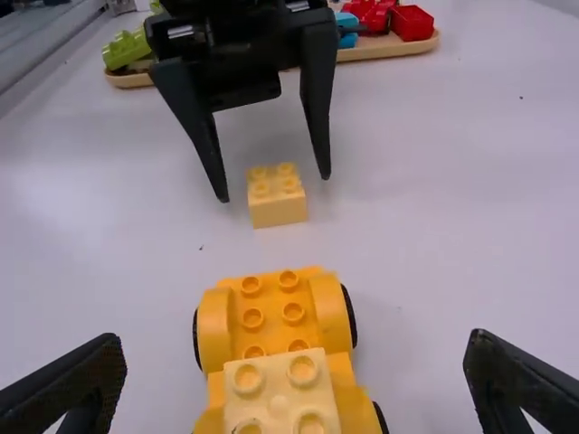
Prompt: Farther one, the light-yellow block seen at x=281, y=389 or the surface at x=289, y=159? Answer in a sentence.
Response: My answer is the surface at x=289, y=159.

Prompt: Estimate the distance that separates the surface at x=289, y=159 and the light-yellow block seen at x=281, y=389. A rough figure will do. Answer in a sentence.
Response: The distance is about 18 cm.

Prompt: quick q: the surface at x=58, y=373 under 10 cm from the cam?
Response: yes

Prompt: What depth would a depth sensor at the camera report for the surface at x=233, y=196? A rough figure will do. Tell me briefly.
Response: Roughly 23 cm.

